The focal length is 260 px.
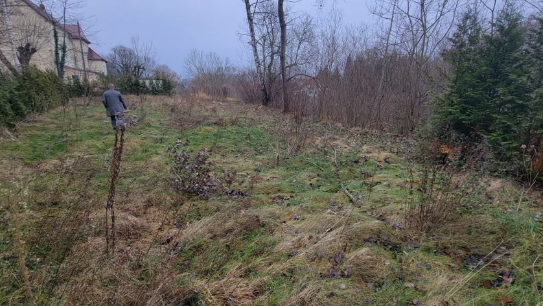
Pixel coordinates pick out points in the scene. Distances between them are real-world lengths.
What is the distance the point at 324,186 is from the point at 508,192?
8.77ft

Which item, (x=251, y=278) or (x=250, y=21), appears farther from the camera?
(x=250, y=21)

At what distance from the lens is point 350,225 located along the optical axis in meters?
2.83

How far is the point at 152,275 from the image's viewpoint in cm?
205

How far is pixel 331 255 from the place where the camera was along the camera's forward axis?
2.42m

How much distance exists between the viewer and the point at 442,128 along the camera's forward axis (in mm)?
6032

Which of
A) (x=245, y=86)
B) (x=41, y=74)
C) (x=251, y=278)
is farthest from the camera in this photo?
(x=245, y=86)

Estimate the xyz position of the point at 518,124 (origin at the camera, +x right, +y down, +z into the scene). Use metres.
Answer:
(4.62, -0.53, 4.87)

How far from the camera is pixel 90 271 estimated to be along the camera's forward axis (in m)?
2.00

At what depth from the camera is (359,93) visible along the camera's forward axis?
429 inches

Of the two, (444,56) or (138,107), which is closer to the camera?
(444,56)

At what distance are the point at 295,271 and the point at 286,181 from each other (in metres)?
2.28

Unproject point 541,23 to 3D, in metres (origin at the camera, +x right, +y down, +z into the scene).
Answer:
(4.76, -2.28, 4.57)

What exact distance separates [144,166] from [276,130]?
469cm

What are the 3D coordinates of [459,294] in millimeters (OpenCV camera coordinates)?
(1429, 1077, 1991)

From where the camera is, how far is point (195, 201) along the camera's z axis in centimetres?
354

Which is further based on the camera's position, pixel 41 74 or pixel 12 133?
pixel 41 74

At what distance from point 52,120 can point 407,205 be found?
1053 cm

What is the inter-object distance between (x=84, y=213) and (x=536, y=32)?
7.42 metres

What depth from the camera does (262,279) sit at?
6.92 feet

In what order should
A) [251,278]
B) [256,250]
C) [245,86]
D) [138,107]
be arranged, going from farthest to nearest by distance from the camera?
[245,86], [138,107], [256,250], [251,278]

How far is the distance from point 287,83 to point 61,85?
36.1ft

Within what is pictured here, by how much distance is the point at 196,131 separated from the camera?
26.8 ft
